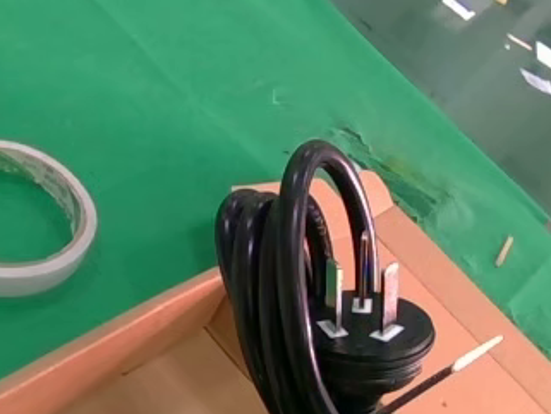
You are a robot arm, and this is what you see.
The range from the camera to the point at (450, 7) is 11 feet.
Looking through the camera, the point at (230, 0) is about 2 feet away.
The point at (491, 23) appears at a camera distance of 12 feet.
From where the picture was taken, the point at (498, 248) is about 2 feet away.
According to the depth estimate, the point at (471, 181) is 2 feet from the camera.
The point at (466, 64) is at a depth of 10 feet.
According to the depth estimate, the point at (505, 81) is 10 feet from the camera.
